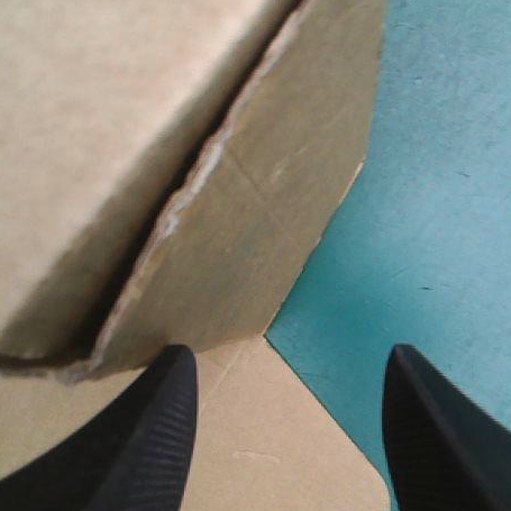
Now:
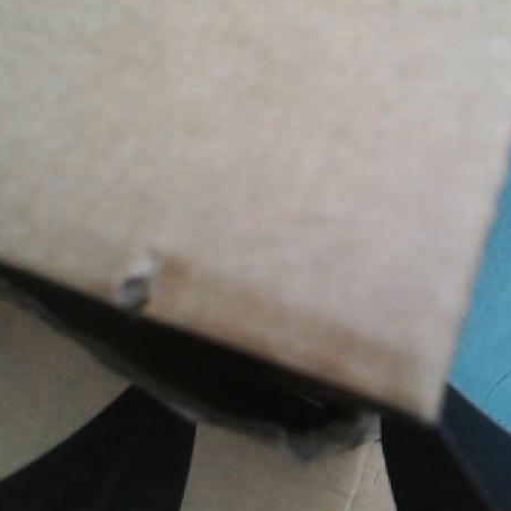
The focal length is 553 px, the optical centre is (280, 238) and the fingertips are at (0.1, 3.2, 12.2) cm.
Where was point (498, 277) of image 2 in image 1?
[412, 186]
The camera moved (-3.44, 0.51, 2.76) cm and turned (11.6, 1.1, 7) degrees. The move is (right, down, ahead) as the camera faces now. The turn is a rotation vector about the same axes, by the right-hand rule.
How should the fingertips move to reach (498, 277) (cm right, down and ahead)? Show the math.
Match in image 1: (412, 186)
Lens distortion: small
Without the rotation = (412, 186) rotated by (-11.6, -1.1, -7) degrees = (400, 283)
Parallax in x = 400 − 498 = -98 px
Pixels from centre = 400 − 280 = 120 px
Depth = (focal length × move right − pixels from centre × move ahead) ÷ parallax = (553 × (-3.44) − 120 × 2.76) ÷ (-98) = (-1902.32 − 331.2) ÷ (-98) = -2233.52 ÷ (-98) = 22.8 cm
Right of the camera = (x − centre x) × depth ÷ focal length = (498 − 280) × 22.8 ÷ 553 = 9.0 cm
Down from the camera = (y − centre y) × depth ÷ focal length = (277 − 238) × 22.8 ÷ 553 = 1.6 cm
From the fingertips = (right, down, depth) − fingertips = (9.0, 1.6, 22.8) − (0.1, 3.2, 12.2) = (8.9, -1.6, 10.6) cm
Between the fingers? no
